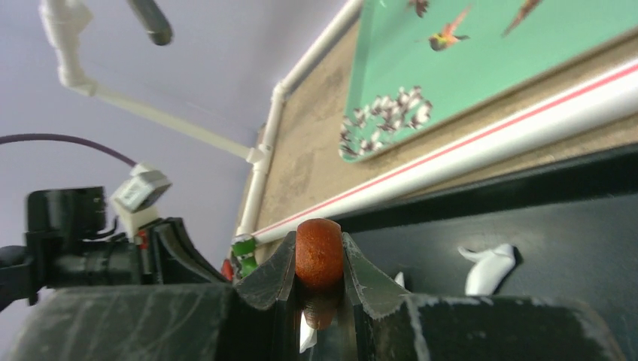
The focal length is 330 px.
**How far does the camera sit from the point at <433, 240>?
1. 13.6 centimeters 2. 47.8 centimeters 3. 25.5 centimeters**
3

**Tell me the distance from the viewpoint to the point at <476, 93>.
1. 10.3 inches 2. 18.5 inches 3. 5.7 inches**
1

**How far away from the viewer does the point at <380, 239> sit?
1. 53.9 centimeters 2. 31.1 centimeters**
2

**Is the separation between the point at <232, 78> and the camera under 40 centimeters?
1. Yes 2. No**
2

